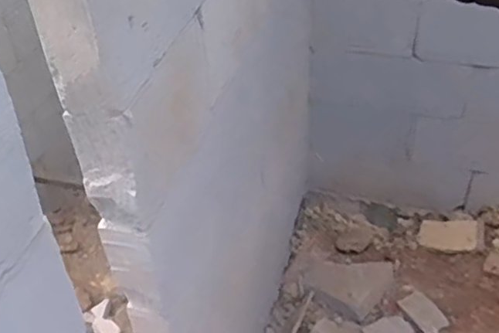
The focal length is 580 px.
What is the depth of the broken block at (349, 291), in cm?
183.1
